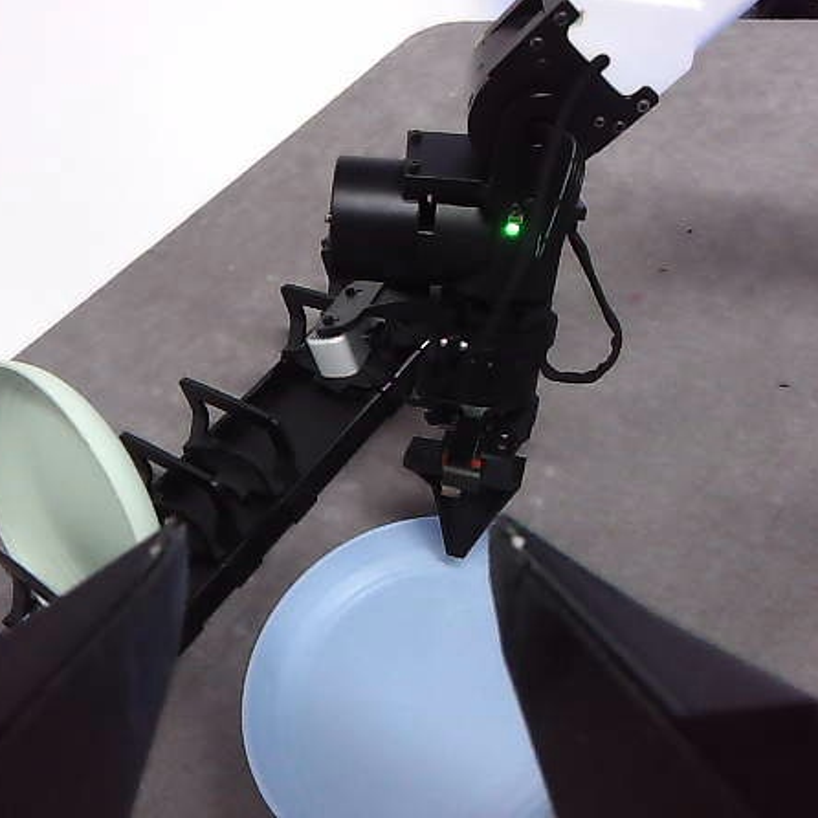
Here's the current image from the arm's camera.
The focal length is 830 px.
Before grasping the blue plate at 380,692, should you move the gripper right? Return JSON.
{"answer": true}
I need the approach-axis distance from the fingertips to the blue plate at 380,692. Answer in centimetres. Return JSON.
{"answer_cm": 26}
